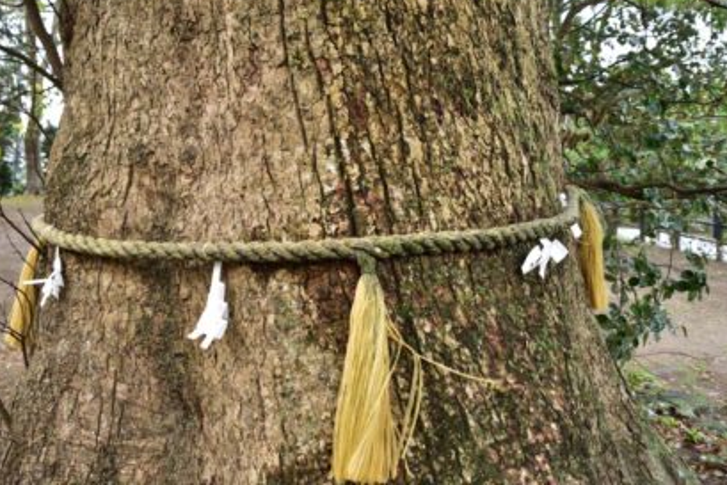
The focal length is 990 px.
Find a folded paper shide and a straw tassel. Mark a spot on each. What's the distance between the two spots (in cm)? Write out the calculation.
Folded paper shide: at (212, 313), depth ~ 248.5 cm
Straw tassel: at (592, 254), depth ~ 307.8 cm
Gap in the image plane ~ 111.5 cm
Depth gap = 307.8 - 248.5 = 59.3 cm
Straight-line distance = sqrt(gap in the image plane**2 + depth gap**2) = sqrt(111.5**2 + 59.3**2) = 126.3 cm
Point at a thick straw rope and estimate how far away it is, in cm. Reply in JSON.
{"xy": [315, 246], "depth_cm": 245.5}
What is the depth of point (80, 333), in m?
2.683
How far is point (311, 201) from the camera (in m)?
2.507
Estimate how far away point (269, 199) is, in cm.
252.2
